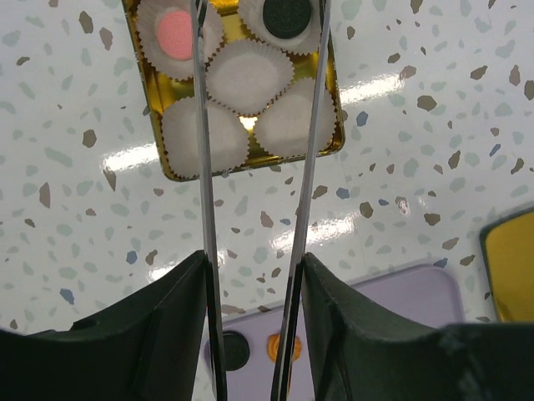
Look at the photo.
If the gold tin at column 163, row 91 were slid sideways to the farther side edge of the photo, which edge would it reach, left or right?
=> right
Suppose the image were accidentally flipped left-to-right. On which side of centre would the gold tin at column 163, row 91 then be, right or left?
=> right
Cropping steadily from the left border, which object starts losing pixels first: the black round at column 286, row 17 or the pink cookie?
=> the pink cookie
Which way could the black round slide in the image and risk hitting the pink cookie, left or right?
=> left
